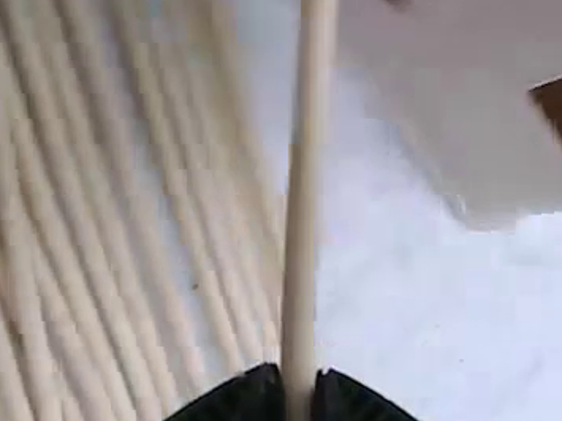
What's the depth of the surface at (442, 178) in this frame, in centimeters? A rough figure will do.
~25 cm
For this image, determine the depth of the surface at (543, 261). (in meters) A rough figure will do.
~0.27 m
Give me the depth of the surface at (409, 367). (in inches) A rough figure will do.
~10 in
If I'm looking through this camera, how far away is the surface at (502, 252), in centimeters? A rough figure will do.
~27 cm
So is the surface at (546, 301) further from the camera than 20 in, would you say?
No
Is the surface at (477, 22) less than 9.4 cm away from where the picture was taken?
No
